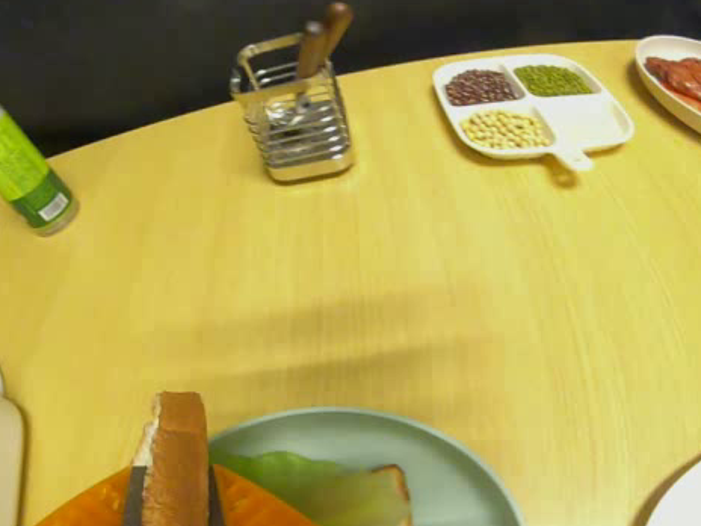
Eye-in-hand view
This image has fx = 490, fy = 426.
Tell me the distance from the camera to the surface at (121, 129). [centimetres]
Answer: 57.3 cm
What is the depth separation between the surface at (512, 443) and the surface at (450, 162), the farther of the two, in centimetres?
Answer: 16.2 cm
Assess if the surface at (265, 173) is at a larger distance from the camera than the surface at (506, 263). Return a boolean.
Answer: True
Please give distance of the surface at (515, 514) from the surface at (121, 129). [centimetres]
Answer: 62.8 cm
Please determine whether the surface at (603, 300) is closer to the camera than the surface at (515, 514). Return a boolean.
Answer: False
